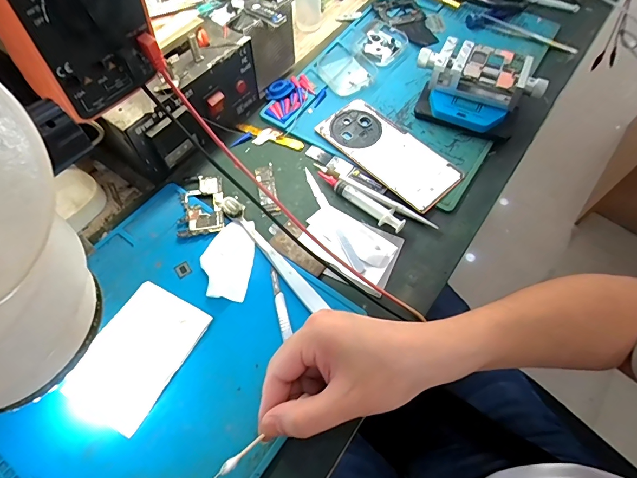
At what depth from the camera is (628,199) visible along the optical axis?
1.159 meters

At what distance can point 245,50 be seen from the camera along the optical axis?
40.0 centimetres

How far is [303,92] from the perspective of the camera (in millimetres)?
470

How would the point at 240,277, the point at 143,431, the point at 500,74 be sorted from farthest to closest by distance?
the point at 500,74, the point at 240,277, the point at 143,431

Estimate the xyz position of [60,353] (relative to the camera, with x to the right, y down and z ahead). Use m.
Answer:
(-0.124, 0.055, 0.186)

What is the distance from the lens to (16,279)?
0.100 metres

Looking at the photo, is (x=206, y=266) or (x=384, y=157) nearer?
(x=206, y=266)

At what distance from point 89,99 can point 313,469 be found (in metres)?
0.302

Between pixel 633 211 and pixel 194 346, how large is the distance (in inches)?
55.04

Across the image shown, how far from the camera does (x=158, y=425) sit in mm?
297

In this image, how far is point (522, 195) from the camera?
127.5cm

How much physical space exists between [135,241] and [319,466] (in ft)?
0.849

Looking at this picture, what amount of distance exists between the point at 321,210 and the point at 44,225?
30.0cm

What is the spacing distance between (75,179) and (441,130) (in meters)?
0.394

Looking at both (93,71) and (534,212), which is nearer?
(93,71)

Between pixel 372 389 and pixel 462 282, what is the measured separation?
1231 mm

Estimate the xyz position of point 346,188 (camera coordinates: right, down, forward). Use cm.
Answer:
(2.9, -5.2, 39.5)

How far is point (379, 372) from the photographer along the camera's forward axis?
0.239 m

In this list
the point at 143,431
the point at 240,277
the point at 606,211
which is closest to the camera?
the point at 143,431

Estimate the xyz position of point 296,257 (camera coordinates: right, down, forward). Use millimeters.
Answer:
(-21, 17, 366)

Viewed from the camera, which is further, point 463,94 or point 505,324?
point 463,94

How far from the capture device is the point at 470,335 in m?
0.259

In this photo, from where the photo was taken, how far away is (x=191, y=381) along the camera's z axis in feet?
1.030
